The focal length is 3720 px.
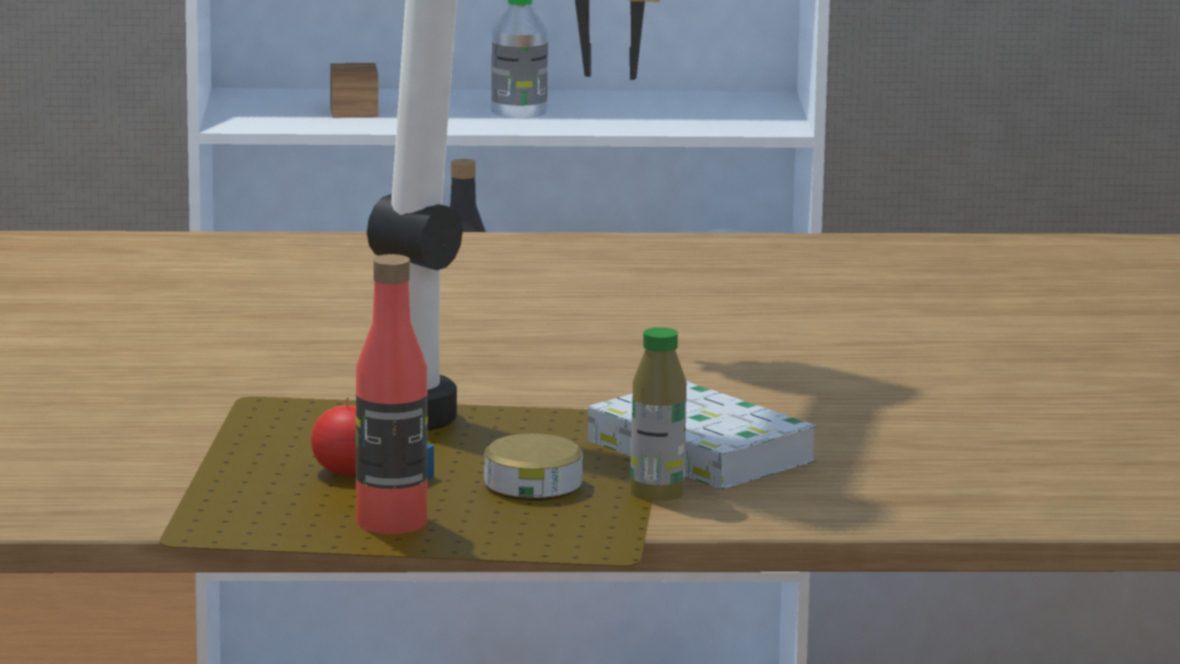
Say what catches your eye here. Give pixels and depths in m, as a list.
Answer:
- can (533, 467): 3.193 m

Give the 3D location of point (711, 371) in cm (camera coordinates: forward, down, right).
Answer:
(356.7, 3.8, 11.6)

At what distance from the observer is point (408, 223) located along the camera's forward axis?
3327 millimetres

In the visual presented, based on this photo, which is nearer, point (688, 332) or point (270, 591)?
point (688, 332)

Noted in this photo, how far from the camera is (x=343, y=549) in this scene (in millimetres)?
3085

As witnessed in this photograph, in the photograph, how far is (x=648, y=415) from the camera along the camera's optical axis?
3.19 meters

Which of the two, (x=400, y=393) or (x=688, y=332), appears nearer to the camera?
(x=400, y=393)

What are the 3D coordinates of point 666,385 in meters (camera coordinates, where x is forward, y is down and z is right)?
(3.180, 0.045, 0.065)

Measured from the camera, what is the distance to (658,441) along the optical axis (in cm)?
319.2

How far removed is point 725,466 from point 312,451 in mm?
361

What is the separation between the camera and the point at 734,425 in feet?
10.84

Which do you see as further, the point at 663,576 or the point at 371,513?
the point at 663,576

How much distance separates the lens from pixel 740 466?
3253mm

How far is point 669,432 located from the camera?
3.19 m

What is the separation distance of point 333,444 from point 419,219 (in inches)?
9.04

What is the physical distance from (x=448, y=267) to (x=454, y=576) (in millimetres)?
778

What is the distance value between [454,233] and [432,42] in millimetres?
177

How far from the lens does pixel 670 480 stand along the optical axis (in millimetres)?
3206
